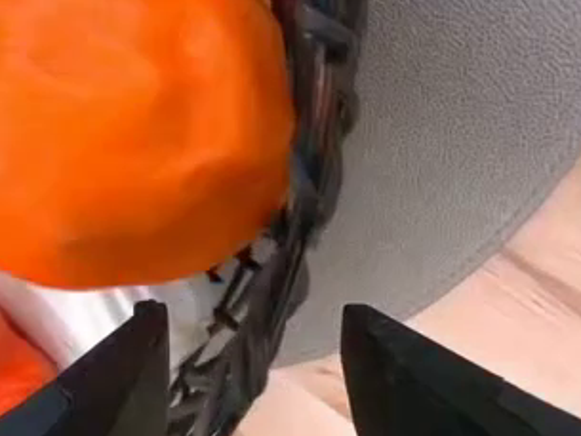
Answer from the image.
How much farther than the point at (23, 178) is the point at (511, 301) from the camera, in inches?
4.3

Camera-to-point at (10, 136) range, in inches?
3.8

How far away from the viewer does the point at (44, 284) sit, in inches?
4.5

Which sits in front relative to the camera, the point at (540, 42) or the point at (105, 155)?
point at (105, 155)

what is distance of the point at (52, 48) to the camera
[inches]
3.8

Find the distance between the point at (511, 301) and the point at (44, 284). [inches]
5.9

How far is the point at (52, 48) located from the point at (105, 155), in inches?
0.8

